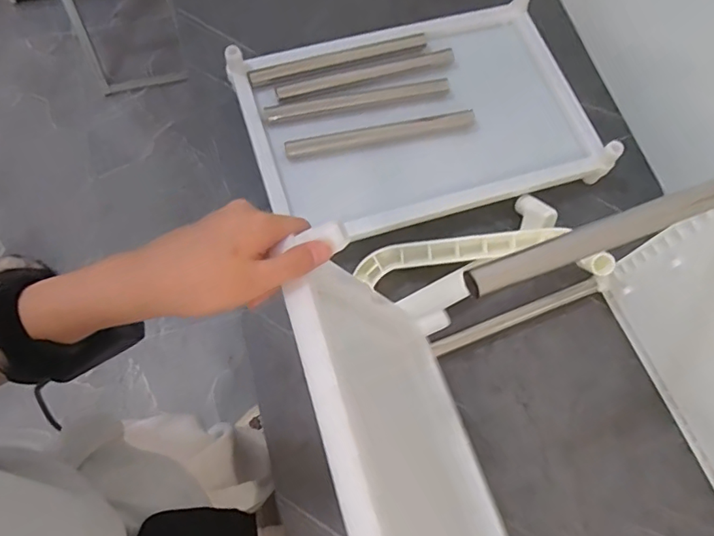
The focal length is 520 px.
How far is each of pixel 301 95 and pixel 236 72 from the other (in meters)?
0.091

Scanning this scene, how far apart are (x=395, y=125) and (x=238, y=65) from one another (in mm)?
223

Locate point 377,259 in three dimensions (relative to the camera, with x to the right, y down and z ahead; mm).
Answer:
(25, -11, 635)

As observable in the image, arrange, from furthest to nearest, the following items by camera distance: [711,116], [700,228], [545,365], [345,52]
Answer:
[711,116], [345,52], [545,365], [700,228]

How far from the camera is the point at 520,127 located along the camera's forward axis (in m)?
0.719

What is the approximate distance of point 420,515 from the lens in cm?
46.2

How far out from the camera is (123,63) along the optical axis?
1560 mm

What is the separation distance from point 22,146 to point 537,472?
1.552 m

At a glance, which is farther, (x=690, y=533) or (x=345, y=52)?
(x=345, y=52)

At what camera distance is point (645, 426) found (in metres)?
0.616

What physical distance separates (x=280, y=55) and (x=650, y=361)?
2.023 feet

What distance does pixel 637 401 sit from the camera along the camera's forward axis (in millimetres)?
623

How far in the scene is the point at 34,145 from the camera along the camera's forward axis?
4.844ft

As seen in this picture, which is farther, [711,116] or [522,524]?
[711,116]

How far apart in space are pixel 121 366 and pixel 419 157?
0.971 meters

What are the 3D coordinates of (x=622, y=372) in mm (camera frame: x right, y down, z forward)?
(320, 126, 631)

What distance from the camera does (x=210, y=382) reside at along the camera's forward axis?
1276mm

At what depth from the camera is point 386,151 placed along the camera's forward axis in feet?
2.271

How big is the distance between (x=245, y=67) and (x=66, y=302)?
48.9 cm

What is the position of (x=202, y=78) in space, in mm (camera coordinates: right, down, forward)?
(-220, -270, 745)

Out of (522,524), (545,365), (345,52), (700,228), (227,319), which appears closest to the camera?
(700,228)

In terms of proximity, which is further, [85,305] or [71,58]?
[71,58]

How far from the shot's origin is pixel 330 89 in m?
0.709
